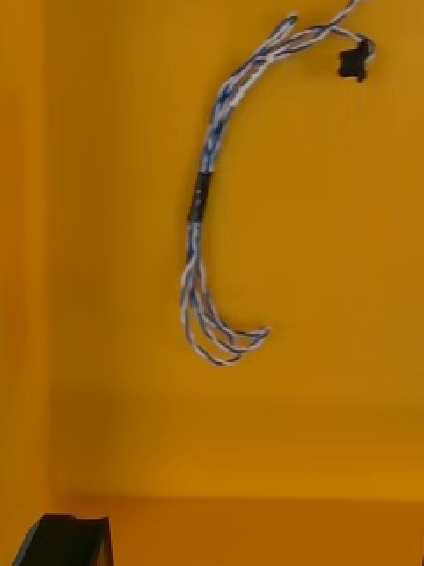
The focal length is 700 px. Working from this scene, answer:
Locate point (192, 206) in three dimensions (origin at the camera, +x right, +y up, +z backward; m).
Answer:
(-0.007, 0.029, -0.257)

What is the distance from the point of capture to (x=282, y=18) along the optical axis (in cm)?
23.5

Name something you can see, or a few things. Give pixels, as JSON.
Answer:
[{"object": "blue-and-white cable", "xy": [199, 199]}]

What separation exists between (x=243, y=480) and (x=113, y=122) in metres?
0.159

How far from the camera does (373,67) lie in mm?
240

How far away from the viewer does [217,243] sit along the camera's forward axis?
0.266 m

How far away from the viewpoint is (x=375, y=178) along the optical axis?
0.837 ft

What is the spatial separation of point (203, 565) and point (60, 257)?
0.130 metres

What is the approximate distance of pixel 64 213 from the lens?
264mm

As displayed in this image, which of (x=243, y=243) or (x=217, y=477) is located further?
(x=217, y=477)

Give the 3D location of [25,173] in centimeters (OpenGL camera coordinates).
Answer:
(-6.4, 3.8, -24.1)

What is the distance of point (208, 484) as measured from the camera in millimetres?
306

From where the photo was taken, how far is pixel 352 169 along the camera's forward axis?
0.254m

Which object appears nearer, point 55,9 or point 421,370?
point 55,9

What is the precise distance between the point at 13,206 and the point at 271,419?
13.6 centimetres

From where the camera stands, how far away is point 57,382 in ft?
0.950

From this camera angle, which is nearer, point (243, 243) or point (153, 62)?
point (153, 62)

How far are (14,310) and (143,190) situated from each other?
62 mm
